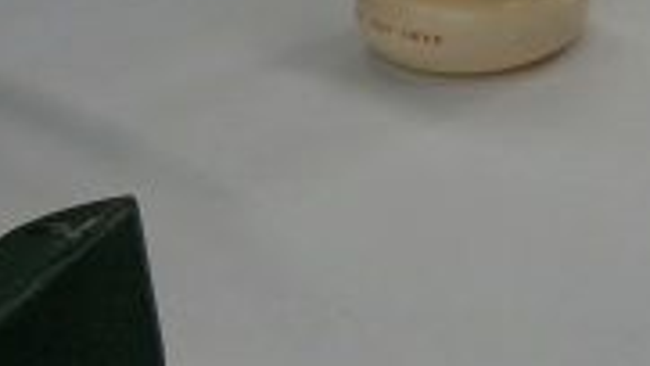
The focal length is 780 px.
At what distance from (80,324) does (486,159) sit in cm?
20.3

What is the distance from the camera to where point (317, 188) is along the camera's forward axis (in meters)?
0.270

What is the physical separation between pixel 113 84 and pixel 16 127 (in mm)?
44

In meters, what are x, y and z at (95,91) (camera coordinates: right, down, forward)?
(-0.096, -0.039, 0.369)

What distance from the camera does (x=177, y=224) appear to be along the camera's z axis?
266 mm

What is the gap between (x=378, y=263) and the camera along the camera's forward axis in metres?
0.228

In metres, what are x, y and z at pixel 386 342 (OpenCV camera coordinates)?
(0.016, 0.041, 0.200)

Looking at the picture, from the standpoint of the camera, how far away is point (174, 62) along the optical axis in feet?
1.257

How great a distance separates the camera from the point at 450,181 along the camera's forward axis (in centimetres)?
26.0

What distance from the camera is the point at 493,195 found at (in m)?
0.247

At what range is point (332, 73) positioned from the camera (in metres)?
0.348

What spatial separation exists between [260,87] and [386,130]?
73 mm

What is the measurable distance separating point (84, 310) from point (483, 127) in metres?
0.224

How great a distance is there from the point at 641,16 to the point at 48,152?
0.856 feet

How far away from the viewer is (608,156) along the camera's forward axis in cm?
25.6

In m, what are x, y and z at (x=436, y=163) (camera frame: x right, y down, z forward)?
(0.039, -0.007, 0.270)

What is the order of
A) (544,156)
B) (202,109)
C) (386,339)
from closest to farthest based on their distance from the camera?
(386,339)
(544,156)
(202,109)

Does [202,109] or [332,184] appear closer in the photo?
[332,184]

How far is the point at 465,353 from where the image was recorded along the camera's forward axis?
191mm

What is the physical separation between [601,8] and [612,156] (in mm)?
141

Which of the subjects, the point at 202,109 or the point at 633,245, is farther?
the point at 202,109

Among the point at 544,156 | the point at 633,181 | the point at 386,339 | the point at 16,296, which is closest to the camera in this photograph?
the point at 16,296

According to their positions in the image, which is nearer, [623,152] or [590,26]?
[623,152]
